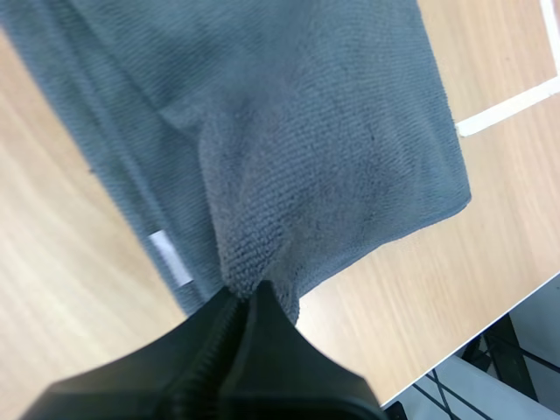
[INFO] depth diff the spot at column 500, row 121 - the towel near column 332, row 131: 10.4 cm.
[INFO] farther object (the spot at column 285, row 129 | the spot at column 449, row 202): The spot at column 449, row 202.
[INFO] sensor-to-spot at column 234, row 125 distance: 15.8 cm.
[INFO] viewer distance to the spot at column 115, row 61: 15.4 cm.
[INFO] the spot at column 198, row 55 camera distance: 16.2 cm.
